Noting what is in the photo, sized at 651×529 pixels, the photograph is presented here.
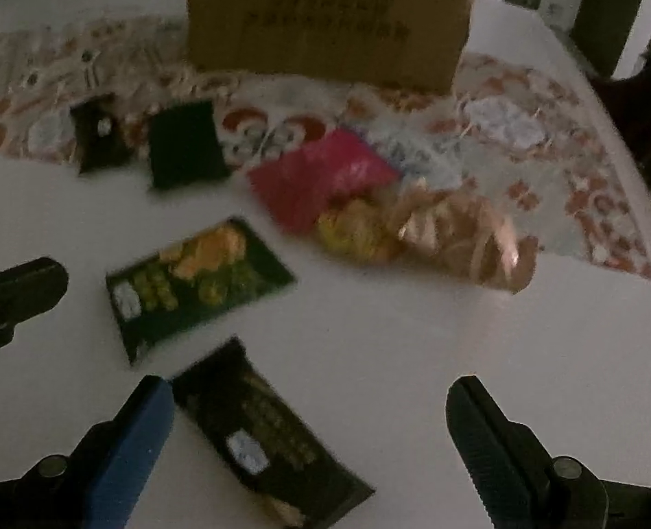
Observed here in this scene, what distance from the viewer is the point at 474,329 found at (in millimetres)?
201

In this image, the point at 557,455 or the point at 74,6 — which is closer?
the point at 557,455

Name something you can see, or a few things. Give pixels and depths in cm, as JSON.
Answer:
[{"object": "green chip bag", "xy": [197, 288], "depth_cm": 19.2}, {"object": "pink bag", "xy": [321, 178], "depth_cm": 22.6}, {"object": "black packet", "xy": [273, 442], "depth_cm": 15.2}, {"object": "golden bag", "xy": [448, 237], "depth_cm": 20.1}]

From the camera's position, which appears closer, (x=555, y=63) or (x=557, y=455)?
(x=557, y=455)

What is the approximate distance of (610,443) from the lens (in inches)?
6.48

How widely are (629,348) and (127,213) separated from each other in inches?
12.14

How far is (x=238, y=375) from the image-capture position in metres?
0.171

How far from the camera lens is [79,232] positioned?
0.723 feet

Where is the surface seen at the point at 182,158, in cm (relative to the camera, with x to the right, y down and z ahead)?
(-9.0, -6.7, 25.2)

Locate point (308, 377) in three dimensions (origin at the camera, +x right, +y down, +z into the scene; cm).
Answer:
(-0.7, 5.0, 18.1)

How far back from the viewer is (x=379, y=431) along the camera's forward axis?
169 mm

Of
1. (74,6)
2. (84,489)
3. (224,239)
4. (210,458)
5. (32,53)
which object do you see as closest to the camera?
(84,489)

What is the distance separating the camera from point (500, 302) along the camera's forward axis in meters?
0.212

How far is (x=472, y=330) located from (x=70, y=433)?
7.76 inches

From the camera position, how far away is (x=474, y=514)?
14.7cm

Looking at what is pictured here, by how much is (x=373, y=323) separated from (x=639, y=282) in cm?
19.2

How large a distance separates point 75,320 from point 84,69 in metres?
0.304

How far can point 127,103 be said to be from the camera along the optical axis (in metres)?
0.304
